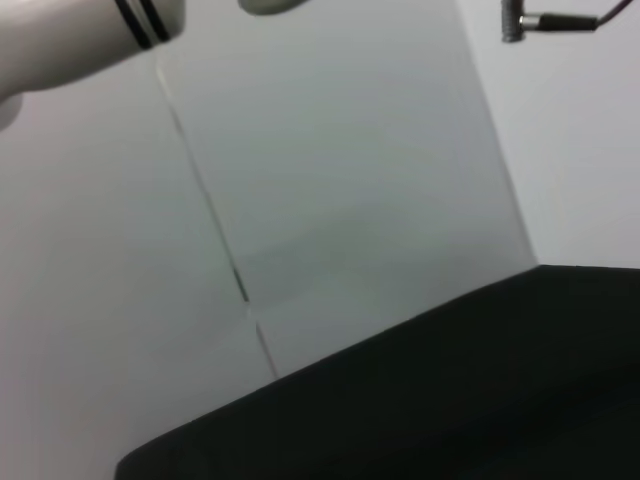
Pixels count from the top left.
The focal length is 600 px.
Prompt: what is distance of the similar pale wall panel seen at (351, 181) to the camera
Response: 76.9 cm.

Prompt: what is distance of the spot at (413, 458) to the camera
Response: 48.4 cm.

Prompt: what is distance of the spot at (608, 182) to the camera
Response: 70.3 cm.

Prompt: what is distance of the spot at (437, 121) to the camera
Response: 80.7 cm.

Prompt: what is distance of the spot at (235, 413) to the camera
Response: 69.2 cm.

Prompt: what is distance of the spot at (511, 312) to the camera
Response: 72.2 cm.

